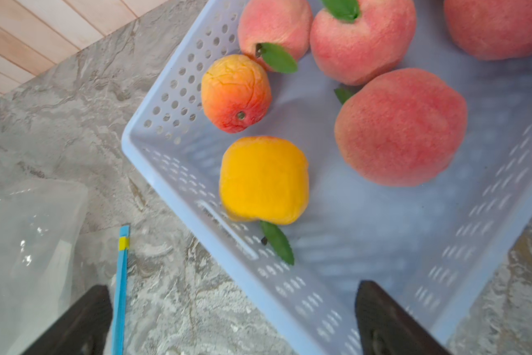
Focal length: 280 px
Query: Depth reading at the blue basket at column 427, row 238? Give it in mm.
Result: 197 millimetres
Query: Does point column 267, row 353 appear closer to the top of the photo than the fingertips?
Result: no
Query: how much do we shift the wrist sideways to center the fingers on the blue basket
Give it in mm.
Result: 140 millimetres to the right
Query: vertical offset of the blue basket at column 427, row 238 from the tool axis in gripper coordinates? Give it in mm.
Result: 57 millimetres down
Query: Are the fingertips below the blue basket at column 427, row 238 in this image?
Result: yes
